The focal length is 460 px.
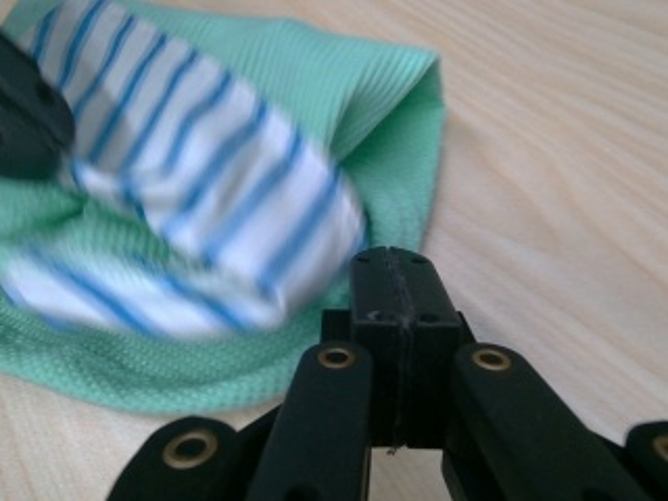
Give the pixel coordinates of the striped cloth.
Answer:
(213,188)

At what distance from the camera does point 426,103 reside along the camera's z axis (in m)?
0.150

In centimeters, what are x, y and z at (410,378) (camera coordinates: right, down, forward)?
(1.2, 2.0, 7.2)

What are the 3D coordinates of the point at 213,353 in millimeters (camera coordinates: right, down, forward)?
(-29, 25, 109)

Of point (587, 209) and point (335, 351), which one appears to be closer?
point (335, 351)

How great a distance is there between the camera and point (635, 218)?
140 mm

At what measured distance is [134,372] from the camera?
4.36 inches

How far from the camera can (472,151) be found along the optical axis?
158 millimetres

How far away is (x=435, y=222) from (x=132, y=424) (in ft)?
0.336

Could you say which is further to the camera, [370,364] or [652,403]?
[652,403]

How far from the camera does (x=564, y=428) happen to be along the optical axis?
52 mm

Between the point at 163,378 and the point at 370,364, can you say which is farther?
the point at 163,378

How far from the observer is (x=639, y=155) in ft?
0.495

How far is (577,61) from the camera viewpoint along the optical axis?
0.568ft

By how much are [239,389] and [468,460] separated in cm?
5.3

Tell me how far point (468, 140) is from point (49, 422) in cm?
15.8

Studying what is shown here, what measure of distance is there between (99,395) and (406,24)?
0.587ft

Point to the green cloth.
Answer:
(391,103)

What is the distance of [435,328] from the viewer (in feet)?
0.228
